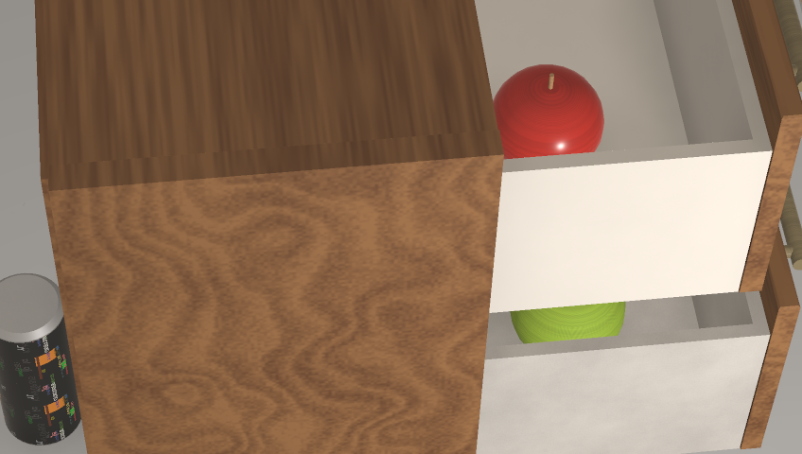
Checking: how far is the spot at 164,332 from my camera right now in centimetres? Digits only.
115

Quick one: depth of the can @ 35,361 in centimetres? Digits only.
147

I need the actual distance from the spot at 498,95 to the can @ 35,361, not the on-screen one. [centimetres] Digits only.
40

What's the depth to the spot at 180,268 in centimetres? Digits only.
110

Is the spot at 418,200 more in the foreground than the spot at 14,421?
Yes.

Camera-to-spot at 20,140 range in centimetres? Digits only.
171

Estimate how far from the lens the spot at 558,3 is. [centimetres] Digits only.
134

